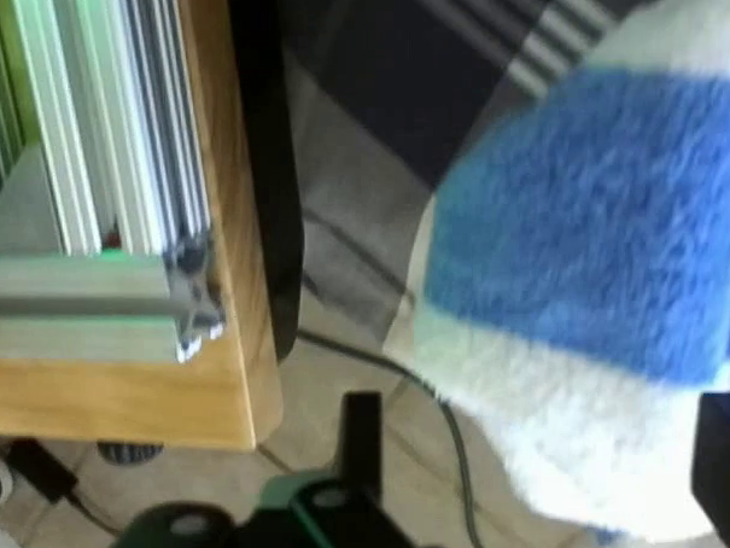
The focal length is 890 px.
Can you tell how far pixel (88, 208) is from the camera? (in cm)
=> 29.0 centimetres
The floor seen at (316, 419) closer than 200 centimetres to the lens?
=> yep
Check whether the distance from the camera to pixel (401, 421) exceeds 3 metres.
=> nope
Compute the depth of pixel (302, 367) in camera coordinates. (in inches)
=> 48.5 inches
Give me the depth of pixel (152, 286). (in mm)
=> 302 millimetres
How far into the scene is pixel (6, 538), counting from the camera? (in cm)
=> 144.2 centimetres
